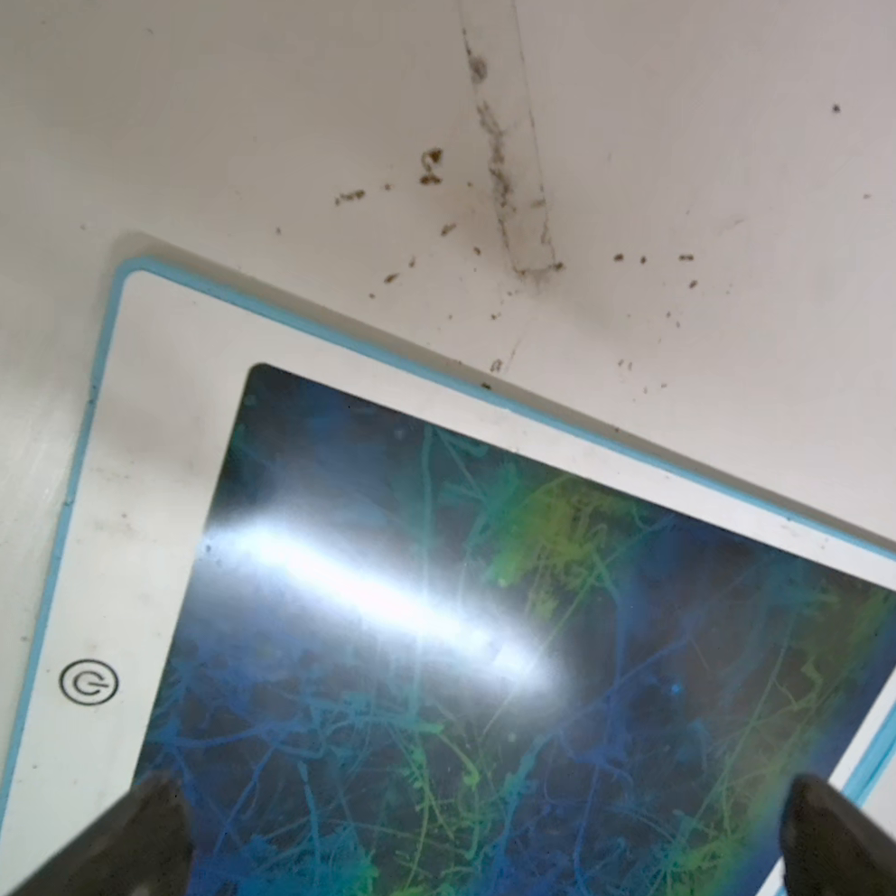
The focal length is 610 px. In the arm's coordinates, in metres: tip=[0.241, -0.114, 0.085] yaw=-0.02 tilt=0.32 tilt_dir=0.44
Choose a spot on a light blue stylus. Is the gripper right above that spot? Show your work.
Light blue stylus: at (891, 740)
Spot straight below the gripper: (406, 574)
Offset right in the image ≈ 0.181 m
Offset up in the image ≈ -0.089 m
Image right, in the arm's axes = (cos(yaw), sin(yaw)) = (cos(-0.02), sin(-0.02)) = (1.000, -0.020)
Image up, in the arm's axes = (-sin(yaw), cos(yaw)) = (0.020, 1.000)
Move = offset right × image right + offset up × image up = 0.181 × (1.000, -0.020) + (-0.089) × (0.020, 1.000) = (0.179, -0.093) m
Goal = tip + move = (0.241, -0.114) + (0.179, -0.093) = (0.420, -0.207) m
Distance to move = √(0.179² + (-0.093)²) = 0.202 m
Lined up (within 0.02 m)? 0.202 ≥ 0.02, so no
